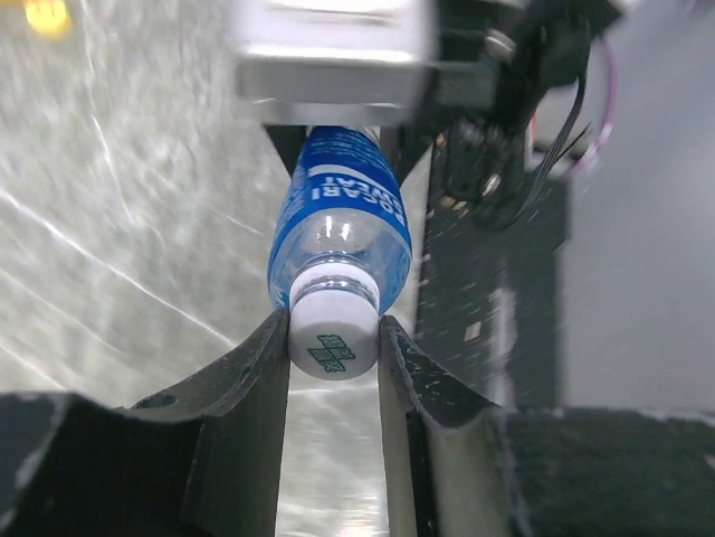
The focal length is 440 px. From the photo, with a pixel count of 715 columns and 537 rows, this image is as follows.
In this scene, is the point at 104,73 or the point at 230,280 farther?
the point at 104,73

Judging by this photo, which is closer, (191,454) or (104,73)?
(191,454)

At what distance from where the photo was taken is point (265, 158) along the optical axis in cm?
34.4

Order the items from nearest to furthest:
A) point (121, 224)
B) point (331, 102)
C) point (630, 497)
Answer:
point (630, 497)
point (331, 102)
point (121, 224)

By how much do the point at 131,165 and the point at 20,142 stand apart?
0.256 ft

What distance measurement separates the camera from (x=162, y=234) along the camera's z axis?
309 millimetres

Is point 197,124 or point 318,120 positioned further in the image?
point 197,124

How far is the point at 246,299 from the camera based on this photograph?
305mm

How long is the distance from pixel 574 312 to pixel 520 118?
0.544ft

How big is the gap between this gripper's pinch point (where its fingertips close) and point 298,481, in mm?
171

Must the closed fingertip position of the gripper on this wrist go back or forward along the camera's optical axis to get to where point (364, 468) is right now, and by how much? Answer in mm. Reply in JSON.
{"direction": "forward", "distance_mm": 133}

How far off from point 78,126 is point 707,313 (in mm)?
525

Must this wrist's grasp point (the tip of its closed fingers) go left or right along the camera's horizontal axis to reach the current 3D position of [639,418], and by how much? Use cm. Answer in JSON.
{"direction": "right", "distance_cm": 2.8}

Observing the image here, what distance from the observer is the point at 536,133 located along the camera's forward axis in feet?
1.30

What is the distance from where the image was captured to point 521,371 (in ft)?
1.04

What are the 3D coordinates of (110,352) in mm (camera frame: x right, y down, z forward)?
(-158, 52, 278)

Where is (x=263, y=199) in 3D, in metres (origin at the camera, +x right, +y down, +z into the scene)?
(-0.071, -0.054, 0.332)

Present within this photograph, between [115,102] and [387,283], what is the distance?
0.30 m

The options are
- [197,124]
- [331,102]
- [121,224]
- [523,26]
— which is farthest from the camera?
[197,124]

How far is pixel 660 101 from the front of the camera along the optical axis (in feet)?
1.44

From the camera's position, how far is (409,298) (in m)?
0.33

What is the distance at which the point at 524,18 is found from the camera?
0.884ft

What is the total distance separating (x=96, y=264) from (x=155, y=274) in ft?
0.13

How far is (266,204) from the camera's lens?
33.1 centimetres

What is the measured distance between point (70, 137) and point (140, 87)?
66 mm

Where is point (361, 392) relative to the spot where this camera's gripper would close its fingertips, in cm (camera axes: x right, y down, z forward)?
(1.0, 6.4, 14.8)

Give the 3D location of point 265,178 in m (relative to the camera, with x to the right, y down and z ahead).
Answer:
(-0.070, -0.072, 0.338)
